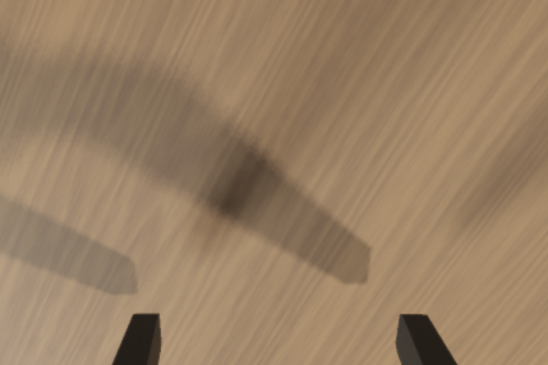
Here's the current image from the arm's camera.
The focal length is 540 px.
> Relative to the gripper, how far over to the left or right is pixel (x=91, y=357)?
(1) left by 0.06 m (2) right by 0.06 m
(1)
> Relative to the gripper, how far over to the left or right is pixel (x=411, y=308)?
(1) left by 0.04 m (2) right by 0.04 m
(2)
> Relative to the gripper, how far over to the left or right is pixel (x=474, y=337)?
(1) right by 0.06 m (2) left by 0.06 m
(1)
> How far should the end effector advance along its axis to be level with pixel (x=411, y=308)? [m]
0.02 m.
